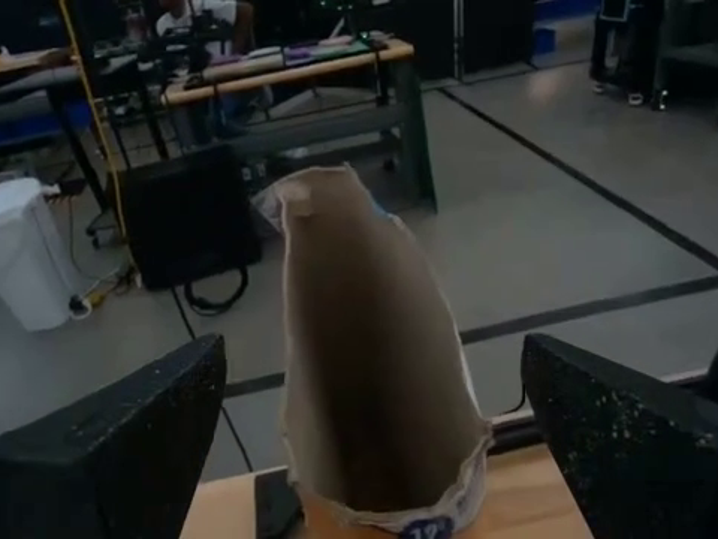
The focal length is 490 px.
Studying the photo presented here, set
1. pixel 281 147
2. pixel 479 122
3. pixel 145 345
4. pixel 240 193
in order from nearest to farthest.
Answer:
pixel 145 345 → pixel 240 193 → pixel 281 147 → pixel 479 122

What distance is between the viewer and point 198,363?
0.289 feet

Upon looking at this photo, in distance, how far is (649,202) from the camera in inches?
100.03

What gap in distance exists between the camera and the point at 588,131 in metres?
3.432

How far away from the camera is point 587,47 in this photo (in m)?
5.186

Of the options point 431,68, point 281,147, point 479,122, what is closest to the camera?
point 281,147

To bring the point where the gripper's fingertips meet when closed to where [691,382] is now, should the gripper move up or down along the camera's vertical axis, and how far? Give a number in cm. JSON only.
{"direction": "down", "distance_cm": 8.8}

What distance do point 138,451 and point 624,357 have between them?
6.293ft

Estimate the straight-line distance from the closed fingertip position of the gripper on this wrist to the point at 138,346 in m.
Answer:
2.111

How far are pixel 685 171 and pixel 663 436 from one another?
329.2 centimetres

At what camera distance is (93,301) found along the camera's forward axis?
228.1 centimetres

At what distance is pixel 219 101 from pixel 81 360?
130.0 centimetres

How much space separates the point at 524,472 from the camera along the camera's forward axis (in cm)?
43.9

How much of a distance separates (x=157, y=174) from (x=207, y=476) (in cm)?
124.9

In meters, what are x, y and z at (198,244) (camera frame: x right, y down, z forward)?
(-0.747, -0.114, 2.215)

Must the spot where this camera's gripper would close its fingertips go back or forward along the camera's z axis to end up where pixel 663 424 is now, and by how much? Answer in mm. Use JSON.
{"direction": "back", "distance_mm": 40}

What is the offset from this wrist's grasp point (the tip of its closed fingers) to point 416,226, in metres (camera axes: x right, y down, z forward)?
(0.300, -0.248, 2.513)

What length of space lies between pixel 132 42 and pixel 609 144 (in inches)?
114.66

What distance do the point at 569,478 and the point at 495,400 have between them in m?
1.623

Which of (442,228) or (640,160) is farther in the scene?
(640,160)

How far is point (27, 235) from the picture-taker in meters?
1.938

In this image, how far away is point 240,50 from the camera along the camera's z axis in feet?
8.980

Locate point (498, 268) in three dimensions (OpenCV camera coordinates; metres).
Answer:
(0.630, -0.003, 2.223)

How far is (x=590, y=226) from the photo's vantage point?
7.950 ft

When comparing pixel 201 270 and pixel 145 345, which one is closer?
pixel 145 345

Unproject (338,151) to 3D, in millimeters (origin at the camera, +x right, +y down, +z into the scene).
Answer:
(-128, -721, 2988)

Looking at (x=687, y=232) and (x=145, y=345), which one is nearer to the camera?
(x=145, y=345)
